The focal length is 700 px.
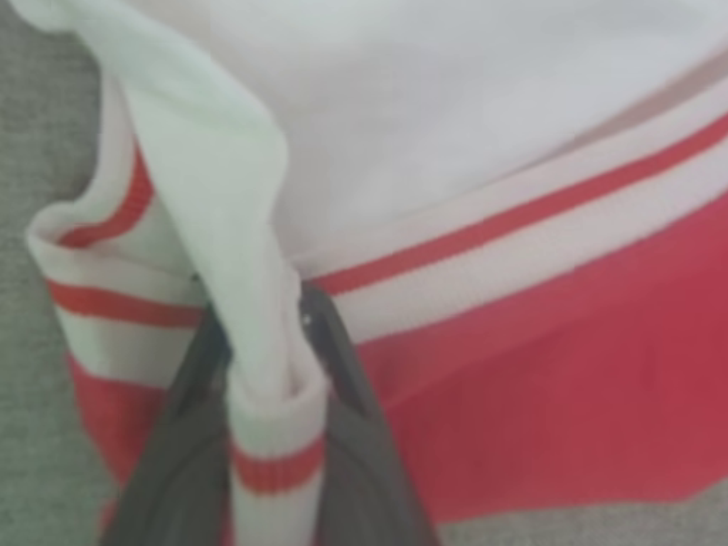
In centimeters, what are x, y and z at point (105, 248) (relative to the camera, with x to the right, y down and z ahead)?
(-3.5, -0.3, 9.2)

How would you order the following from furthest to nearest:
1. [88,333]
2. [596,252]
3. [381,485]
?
1. [596,252]
2. [88,333]
3. [381,485]

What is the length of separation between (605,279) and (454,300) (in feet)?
0.089

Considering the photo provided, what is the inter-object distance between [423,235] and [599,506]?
0.228ft

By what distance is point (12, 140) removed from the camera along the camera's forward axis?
0.289 feet

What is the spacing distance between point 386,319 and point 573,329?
34 mm

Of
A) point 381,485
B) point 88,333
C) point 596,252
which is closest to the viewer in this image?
point 381,485

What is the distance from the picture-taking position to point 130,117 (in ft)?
0.293

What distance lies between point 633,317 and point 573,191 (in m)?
0.027

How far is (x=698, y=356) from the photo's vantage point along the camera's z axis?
13.1 cm

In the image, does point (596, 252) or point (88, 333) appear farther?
point (596, 252)

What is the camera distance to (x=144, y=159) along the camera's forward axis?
0.292ft

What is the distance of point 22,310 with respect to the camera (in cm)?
9.1

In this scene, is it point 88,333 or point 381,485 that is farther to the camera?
point 88,333

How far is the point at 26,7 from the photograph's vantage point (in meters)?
0.086

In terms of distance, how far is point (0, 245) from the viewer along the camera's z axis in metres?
0.089

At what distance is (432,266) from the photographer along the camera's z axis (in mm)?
106

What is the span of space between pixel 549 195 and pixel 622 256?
0.057ft

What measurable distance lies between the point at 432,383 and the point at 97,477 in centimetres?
5.2

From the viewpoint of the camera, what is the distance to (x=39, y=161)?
0.295 ft

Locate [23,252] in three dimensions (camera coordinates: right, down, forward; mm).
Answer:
(-46, -3, 90)

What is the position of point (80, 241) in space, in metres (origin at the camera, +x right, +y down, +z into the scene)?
(-0.038, -0.004, 0.091)

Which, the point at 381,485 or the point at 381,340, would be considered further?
the point at 381,340
